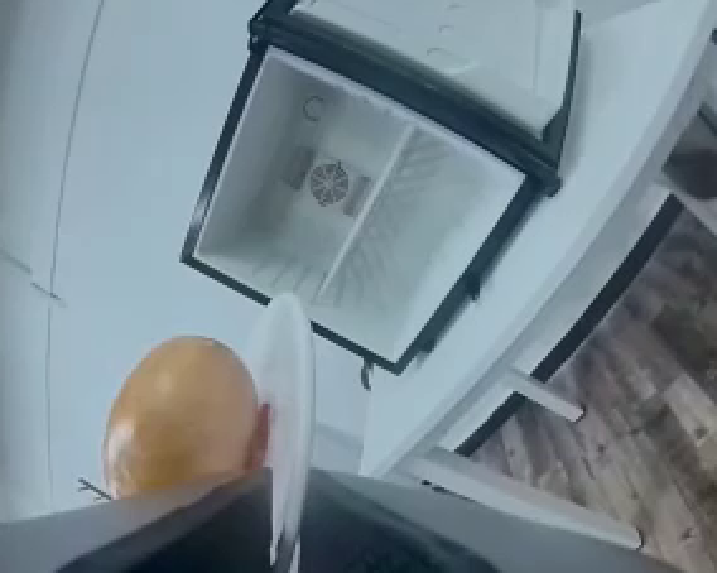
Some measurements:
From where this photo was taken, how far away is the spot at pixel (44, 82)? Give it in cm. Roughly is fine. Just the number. 111
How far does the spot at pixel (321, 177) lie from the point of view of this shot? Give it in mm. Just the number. 759
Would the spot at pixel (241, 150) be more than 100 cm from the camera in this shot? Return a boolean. False
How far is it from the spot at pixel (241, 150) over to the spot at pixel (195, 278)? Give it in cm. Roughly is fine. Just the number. 98
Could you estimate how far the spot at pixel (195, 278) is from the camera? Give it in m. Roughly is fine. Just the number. 1.42
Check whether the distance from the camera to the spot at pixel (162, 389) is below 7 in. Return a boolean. True
